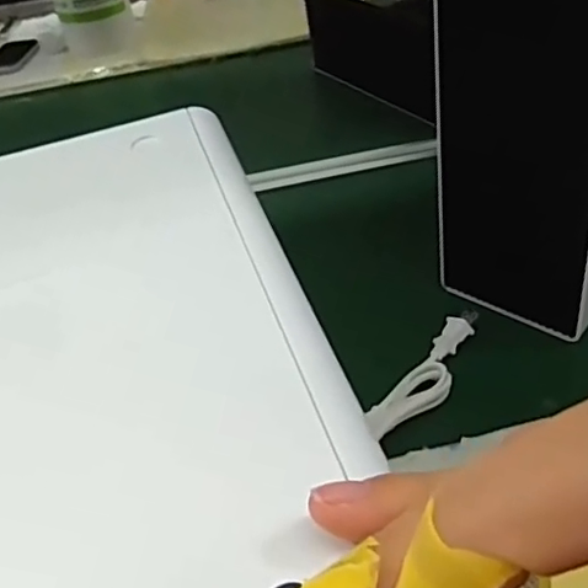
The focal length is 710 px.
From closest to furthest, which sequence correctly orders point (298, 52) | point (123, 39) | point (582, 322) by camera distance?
point (582, 322) < point (298, 52) < point (123, 39)

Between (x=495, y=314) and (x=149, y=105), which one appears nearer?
(x=495, y=314)

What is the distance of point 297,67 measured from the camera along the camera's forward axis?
116.6cm

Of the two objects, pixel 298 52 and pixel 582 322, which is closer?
pixel 582 322

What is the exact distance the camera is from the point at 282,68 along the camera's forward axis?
1.18 metres

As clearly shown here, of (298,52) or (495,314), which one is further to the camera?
(298,52)

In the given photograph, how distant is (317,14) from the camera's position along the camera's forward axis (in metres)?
1.04

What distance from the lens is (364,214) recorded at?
757 mm

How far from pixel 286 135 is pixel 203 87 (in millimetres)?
163

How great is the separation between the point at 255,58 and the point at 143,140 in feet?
3.27

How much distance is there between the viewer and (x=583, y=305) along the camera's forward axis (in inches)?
23.31

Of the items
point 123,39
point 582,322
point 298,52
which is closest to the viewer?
point 582,322

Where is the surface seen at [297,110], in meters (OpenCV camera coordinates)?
(0.006, -0.318, 1.207)

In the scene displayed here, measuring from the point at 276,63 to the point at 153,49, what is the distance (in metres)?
0.22

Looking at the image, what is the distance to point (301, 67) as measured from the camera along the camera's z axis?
1.17 metres

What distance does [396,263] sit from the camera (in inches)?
28.43

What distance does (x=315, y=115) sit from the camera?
120.2 centimetres

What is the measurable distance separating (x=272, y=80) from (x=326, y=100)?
0.10m

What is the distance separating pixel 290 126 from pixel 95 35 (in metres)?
0.40

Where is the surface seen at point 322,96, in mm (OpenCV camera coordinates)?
(49, -336, 1184)

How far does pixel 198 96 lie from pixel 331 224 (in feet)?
1.83

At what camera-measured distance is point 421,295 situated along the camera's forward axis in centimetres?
69.9

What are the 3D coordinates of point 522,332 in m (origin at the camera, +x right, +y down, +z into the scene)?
(0.208, 0.035, 0.640)
